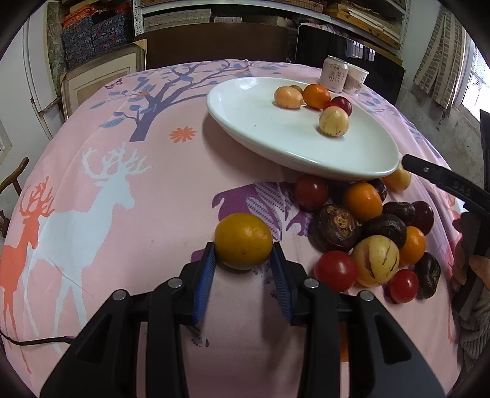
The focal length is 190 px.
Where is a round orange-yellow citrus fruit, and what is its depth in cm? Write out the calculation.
Pixel: (243, 240)
Edges: (213, 234), (271, 248)
Span in the image = sqrt((271 - 213)^2 + (248 - 234)^2) = 60 px
Real span: about 3.6 cm
Distance from the camera = focal length * real span / span in the image = 190 * 3.6 / 60 = 11.4 cm
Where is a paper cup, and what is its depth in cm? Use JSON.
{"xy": [356, 79], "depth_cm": 34.2}
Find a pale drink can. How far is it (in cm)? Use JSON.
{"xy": [334, 77], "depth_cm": 34.2}
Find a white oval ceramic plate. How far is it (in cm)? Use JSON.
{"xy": [260, 122], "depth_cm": 21.8}
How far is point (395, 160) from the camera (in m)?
0.159
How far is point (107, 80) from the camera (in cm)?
71.7
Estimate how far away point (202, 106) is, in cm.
25.1
